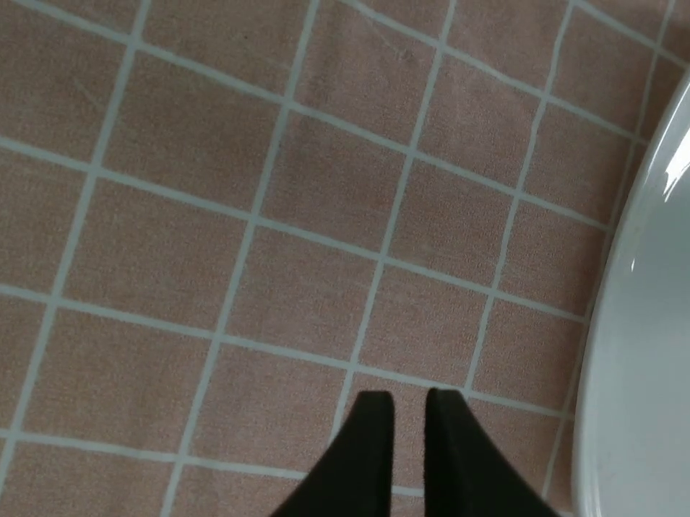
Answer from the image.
Tell me how far into the scene the point at <360, 378> sits, measured from the camera. I need it in mm.
=> Its depth is about 221 millimeters.
Please estimate how far the point at <27, 497> lies from the point at <667, 261>. I need it in mm.
=> Roughly 246 millimeters in a straight line.
Is the point at <667, 261> out past 120 millimeters from the camera?
=> yep
What depth does the camera see the point at <362, 258> at (mm)?
=> Depth: 220 millimeters.
Say the depth of the point at <27, 497>. I need it in mm.
=> Depth: 185 millimeters.
Is the point at <223, 265> further away from the camera than the point at <518, 193>?
=> nope
